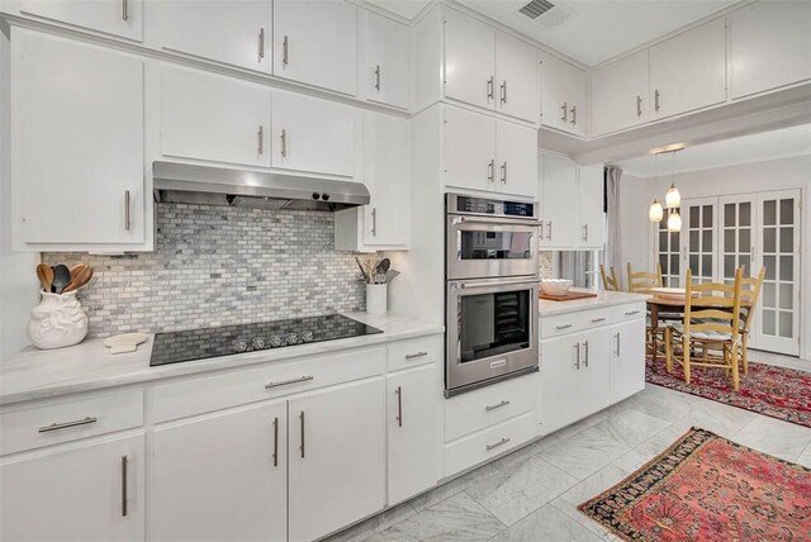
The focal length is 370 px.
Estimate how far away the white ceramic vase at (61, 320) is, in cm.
158.8
